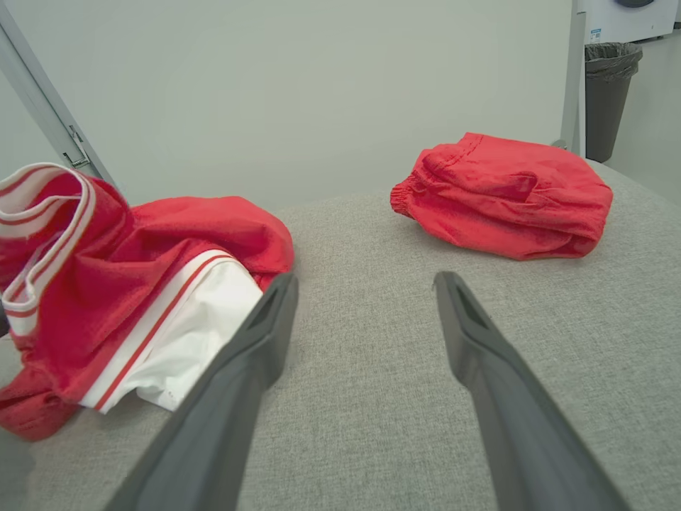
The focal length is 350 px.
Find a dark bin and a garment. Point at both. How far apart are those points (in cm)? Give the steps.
Dark bin: at (611, 91), depth ≈ 91.7 cm
Garment: at (506, 197), depth ≈ 25.8 cm
Difference across the image ≈ 70.5 cm
Depth difference = 91.7 − 25.8 = 65.9 cm
Straight-line distance = √(difference across the image² + depth difference²) = √(70.5² + 65.9²) = 96.5 cm
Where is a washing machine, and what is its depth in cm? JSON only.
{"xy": [623, 20], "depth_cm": 190.6}
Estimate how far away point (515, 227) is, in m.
0.255
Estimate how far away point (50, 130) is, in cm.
63.8
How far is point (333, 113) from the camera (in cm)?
65.6
